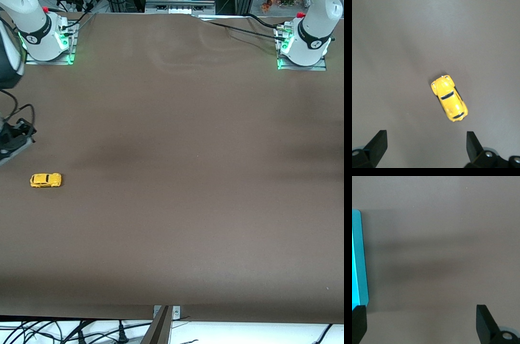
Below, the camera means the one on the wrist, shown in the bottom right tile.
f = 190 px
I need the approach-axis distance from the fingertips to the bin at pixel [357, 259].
0.327 m
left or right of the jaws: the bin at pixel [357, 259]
Left
